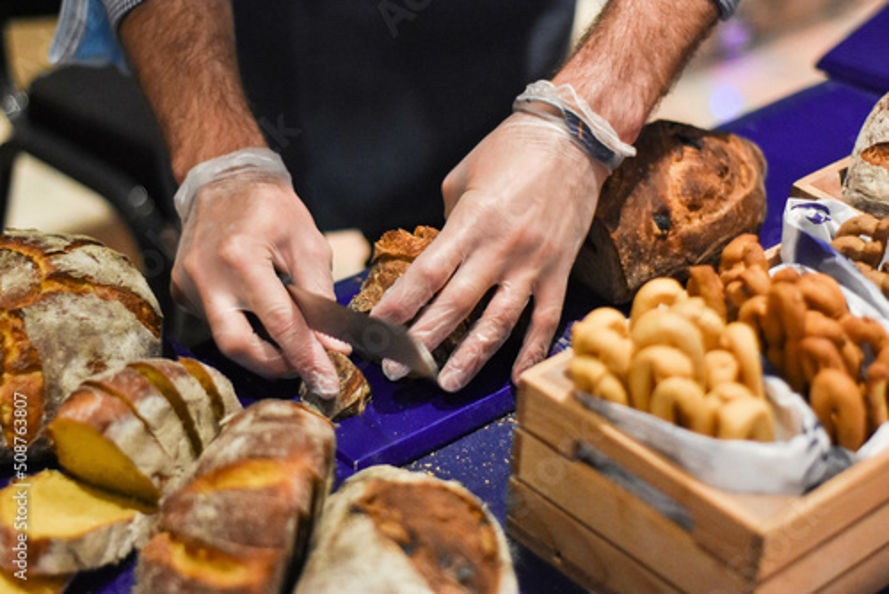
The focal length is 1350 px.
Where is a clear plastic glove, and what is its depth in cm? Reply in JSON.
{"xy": [500, 248], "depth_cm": 86.1}
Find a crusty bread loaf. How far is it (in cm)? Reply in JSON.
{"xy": [141, 425], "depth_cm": 72.3}
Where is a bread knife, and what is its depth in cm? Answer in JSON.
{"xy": [365, 333], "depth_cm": 82.7}
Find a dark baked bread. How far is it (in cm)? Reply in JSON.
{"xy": [672, 208], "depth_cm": 92.9}
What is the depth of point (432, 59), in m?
1.085
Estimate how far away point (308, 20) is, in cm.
105.4
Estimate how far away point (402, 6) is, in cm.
103.8
